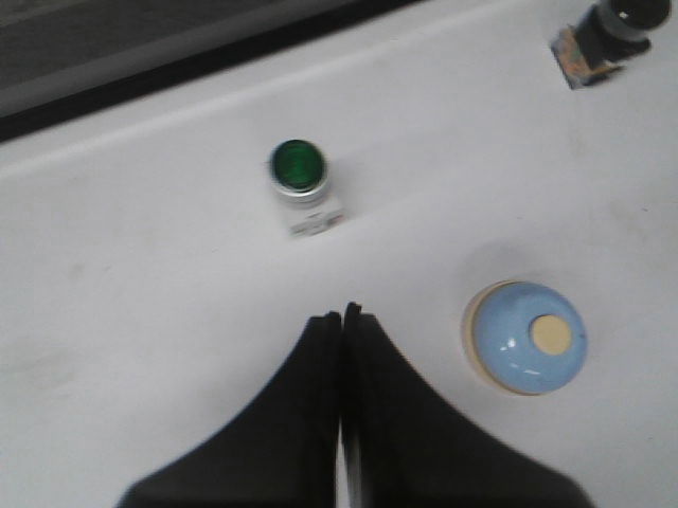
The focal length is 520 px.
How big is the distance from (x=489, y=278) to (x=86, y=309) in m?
0.226

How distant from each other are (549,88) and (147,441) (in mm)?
312

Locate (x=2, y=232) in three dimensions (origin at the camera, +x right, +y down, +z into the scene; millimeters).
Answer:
(-186, 1, 289)

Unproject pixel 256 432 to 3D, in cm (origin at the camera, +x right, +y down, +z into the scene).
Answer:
(-1.1, 2.8, 7.2)

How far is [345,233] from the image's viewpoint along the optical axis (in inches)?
12.05

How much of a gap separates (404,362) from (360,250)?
20.8 centimetres

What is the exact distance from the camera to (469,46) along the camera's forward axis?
334 mm

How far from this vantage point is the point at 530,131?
324mm

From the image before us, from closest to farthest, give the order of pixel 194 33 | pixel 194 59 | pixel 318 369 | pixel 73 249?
pixel 318 369
pixel 194 33
pixel 73 249
pixel 194 59

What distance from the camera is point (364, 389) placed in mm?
86

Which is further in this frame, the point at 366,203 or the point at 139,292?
the point at 366,203

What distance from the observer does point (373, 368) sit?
93 millimetres

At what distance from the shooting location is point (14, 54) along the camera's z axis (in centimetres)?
22.8

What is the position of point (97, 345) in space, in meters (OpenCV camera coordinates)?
(-0.129, 0.062, 0.280)

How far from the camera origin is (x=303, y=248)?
302 millimetres

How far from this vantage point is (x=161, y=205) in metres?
0.300

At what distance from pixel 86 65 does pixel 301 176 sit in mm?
128

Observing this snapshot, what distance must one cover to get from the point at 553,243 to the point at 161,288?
228mm

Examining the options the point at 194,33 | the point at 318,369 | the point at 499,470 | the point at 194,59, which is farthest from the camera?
the point at 194,59

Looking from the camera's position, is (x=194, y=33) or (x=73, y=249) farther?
(x=73, y=249)

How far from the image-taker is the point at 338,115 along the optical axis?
319 mm

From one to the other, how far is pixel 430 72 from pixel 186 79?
0.151 meters

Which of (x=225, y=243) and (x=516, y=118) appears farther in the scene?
(x=516, y=118)
